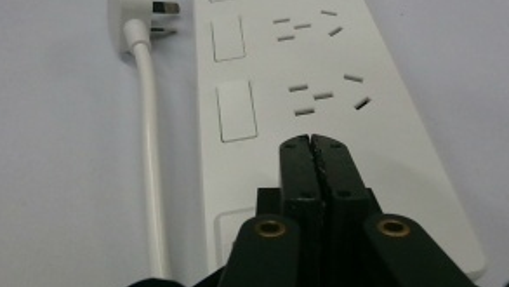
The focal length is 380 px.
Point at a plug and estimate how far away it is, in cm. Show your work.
Location: (131, 6)
Edges: (108, 11), (179, 11)
Apparent size = 179 - 108 = 71 px
Physical size ≈ 3.7 cm
Depth = focal length * physical size / apparent size = 380 * 3.7 / 71 = 19.8 cm
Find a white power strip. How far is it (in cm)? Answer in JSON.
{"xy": [299, 77], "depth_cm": 15.8}
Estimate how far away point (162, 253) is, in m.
0.135
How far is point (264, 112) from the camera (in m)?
0.149
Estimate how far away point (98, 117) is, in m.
0.187
